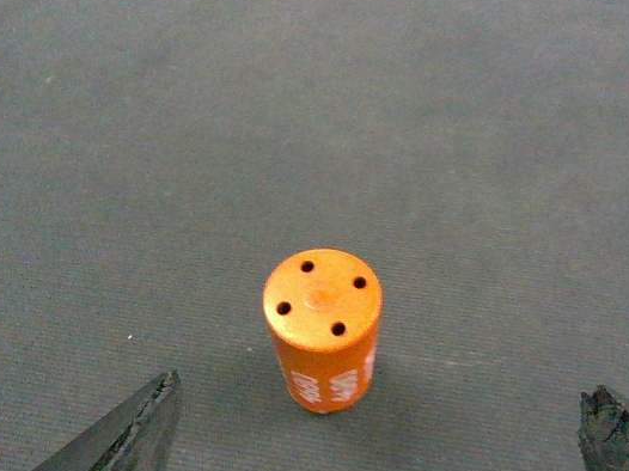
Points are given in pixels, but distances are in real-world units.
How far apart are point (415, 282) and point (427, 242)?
1.25 inches

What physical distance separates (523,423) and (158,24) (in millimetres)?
461

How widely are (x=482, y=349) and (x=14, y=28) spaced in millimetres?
510

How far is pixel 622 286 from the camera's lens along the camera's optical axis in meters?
0.26

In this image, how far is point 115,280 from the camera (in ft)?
0.93

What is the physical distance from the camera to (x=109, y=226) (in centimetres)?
31.1

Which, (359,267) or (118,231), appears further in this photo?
(118,231)

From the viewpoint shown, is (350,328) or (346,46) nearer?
(350,328)

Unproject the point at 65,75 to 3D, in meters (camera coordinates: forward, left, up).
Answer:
(0.424, 0.212, 0.136)

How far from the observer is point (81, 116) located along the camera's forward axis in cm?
38.7

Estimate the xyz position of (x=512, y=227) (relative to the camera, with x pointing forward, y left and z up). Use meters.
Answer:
(0.295, -0.124, 0.005)

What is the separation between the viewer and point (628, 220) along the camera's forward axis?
0.29 meters

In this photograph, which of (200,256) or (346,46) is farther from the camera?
(346,46)

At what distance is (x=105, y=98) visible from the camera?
0.40 m

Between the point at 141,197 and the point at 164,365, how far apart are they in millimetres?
127

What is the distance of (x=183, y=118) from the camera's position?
37.9 cm

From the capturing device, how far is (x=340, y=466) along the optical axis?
8.36 inches

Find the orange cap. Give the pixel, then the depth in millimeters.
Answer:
[323, 328], 172 millimeters
